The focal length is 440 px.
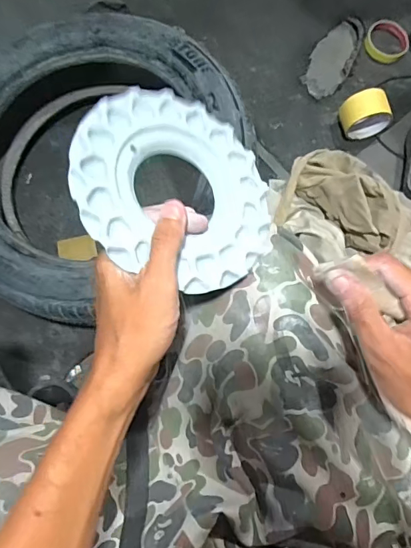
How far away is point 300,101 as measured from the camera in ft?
2.848

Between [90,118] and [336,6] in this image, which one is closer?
[90,118]

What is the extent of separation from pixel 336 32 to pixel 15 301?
81.6 cm

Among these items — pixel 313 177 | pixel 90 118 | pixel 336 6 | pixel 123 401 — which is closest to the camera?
pixel 123 401

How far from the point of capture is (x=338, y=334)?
1.261 ft

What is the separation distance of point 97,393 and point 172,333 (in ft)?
0.200

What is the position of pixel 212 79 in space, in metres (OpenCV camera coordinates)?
(0.011, -0.305, 0.692)

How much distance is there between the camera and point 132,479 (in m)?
0.446

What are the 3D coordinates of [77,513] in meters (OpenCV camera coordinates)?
(-0.081, 0.150, 0.277)

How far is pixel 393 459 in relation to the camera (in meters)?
0.410

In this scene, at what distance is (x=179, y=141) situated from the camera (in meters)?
0.361

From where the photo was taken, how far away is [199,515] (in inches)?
14.50

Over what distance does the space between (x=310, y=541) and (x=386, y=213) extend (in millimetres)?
464

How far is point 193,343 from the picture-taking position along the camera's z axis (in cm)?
40.1

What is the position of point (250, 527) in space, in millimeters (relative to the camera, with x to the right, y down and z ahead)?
(39, 220, 384)

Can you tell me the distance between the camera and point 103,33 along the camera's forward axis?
72.4 cm

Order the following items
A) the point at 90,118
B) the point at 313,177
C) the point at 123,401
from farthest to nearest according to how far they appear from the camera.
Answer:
1. the point at 313,177
2. the point at 90,118
3. the point at 123,401

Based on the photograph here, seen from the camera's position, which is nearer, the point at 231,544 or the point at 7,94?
the point at 231,544

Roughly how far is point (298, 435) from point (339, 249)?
40.0 cm

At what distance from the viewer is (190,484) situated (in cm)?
41.8

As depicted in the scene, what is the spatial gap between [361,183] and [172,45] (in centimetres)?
37.1

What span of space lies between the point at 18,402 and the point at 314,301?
28.2 centimetres

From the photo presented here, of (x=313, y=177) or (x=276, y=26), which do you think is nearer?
(x=313, y=177)
